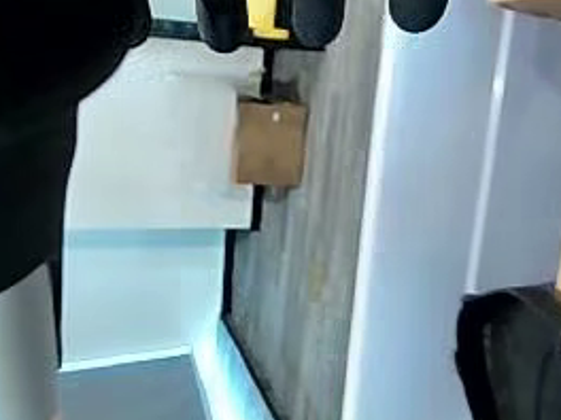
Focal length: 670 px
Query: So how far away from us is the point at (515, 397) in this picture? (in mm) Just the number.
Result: 423
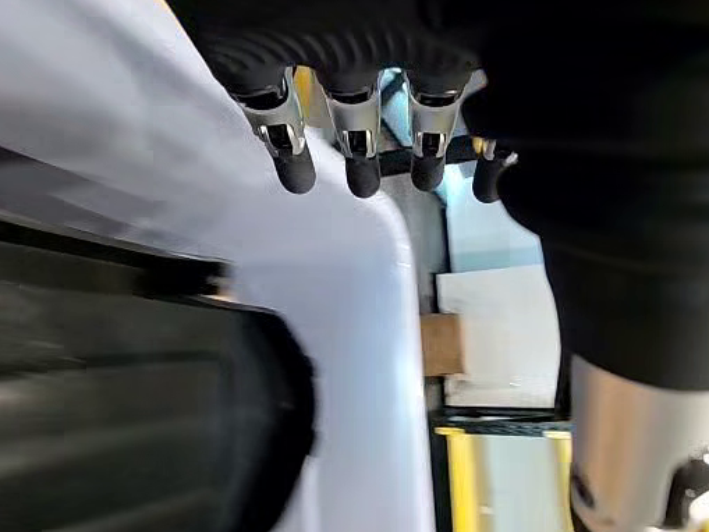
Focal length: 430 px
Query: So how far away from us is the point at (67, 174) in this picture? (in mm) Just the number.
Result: 206
